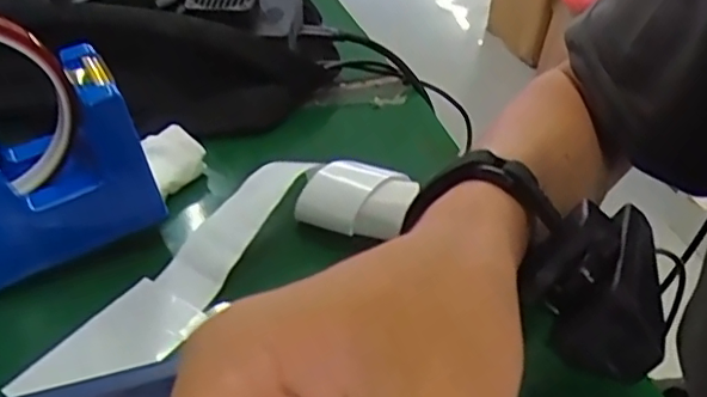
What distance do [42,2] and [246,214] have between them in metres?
0.20

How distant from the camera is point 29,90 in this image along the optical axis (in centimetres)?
37.8

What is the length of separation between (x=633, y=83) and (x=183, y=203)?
23.7 cm

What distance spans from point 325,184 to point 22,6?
23.0 centimetres

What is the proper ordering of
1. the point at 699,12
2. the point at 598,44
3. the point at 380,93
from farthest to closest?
the point at 380,93
the point at 598,44
the point at 699,12

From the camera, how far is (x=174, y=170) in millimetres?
360

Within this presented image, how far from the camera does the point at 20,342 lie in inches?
12.55

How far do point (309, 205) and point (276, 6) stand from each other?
0.589 ft

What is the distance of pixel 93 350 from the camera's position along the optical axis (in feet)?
0.95

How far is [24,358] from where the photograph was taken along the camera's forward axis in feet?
1.06

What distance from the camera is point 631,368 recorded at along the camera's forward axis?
210 mm

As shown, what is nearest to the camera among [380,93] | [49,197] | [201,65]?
[49,197]

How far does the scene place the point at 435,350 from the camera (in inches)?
5.92

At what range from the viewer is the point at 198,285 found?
1.015ft

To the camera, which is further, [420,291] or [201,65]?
[201,65]

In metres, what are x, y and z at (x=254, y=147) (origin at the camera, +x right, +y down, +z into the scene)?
(-0.061, -0.031, 0.420)

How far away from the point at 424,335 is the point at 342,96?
1.055 ft

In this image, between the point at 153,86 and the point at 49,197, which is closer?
the point at 49,197

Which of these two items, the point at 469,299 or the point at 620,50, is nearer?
the point at 469,299

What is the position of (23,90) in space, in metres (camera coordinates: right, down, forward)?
(-0.184, -0.060, 0.380)

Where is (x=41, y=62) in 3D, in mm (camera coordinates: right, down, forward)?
(-125, -54, 272)

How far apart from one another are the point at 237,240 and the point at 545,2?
206.2cm

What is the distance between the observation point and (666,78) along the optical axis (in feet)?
0.95
